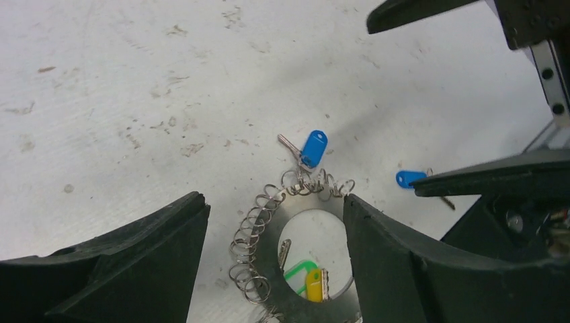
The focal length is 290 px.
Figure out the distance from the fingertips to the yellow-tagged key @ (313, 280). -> approx 6.0 inches
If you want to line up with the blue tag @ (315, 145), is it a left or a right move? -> It's right for the blue tag @ (315, 145).
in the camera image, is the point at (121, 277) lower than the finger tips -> Yes.
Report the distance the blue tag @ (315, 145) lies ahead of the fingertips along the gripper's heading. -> Estimated 5.3 inches.
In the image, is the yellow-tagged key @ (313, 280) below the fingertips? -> Yes.
